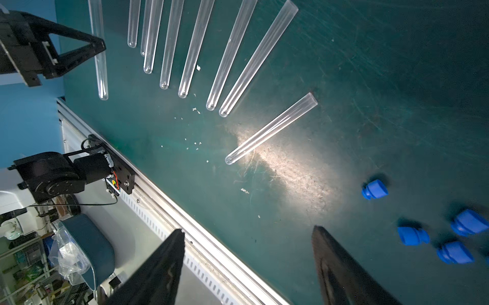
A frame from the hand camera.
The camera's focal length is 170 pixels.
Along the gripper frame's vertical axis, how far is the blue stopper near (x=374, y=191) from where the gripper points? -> 1.3 in down
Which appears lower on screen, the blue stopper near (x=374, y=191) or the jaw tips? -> the jaw tips
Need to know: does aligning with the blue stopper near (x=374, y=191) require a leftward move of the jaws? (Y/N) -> N
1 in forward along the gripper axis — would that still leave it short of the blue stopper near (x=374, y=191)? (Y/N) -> Y
